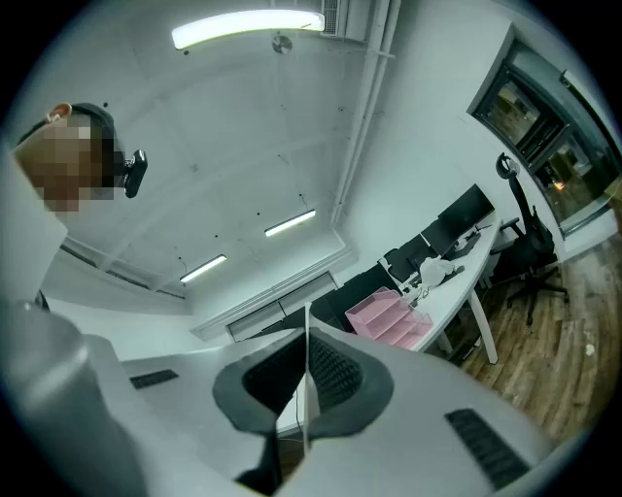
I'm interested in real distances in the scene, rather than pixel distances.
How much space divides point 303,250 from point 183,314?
3.729m

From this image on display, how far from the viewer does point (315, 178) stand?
2.949m

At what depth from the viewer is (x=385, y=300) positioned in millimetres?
763

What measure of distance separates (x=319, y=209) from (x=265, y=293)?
2.574m

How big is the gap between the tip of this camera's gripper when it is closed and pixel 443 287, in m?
1.195

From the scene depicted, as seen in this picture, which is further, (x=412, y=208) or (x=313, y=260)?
(x=313, y=260)

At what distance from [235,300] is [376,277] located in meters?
3.595

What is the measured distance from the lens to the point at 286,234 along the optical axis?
157.75 inches

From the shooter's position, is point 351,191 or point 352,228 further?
point 352,228

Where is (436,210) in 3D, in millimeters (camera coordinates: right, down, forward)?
(1755, -582, 1654)

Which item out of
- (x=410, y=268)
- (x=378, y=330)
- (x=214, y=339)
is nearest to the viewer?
(x=378, y=330)

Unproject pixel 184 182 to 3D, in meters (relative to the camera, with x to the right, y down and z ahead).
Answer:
(-1.815, -0.977, 1.584)

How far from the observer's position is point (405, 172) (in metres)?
1.812

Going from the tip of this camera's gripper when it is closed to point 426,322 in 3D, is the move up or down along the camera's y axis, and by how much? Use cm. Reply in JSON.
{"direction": "down", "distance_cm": 30.3}

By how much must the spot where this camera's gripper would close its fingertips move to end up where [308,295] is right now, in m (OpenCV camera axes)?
(-0.082, 1.165, 3.832)

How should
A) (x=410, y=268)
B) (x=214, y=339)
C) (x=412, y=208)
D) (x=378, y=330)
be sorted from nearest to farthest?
(x=378, y=330) < (x=410, y=268) < (x=412, y=208) < (x=214, y=339)

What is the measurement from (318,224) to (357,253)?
57.24 inches

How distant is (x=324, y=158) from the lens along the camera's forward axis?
2.587 m

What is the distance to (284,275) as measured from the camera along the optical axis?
12.324 ft

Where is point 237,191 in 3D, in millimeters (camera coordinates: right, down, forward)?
(-1271, -1028, 2258)

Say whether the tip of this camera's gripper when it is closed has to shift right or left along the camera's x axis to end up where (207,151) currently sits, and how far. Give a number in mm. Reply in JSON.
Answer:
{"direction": "left", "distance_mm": 1363}

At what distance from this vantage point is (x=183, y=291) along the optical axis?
131.25 inches

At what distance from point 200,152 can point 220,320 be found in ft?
12.119

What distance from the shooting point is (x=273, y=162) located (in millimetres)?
2159

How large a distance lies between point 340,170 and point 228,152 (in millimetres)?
2363

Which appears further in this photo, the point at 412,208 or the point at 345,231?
the point at 345,231

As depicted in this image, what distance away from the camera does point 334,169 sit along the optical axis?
2986 mm
